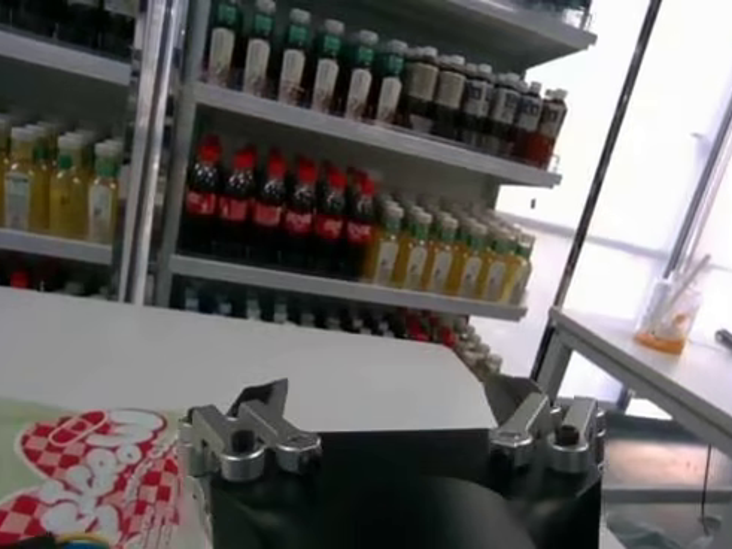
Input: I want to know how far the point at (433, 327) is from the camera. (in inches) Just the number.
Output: 54.1
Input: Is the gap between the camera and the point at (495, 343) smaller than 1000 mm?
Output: No.
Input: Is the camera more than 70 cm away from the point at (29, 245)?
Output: Yes.
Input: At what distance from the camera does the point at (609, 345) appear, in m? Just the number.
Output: 0.939
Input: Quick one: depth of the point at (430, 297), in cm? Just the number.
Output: 120.6
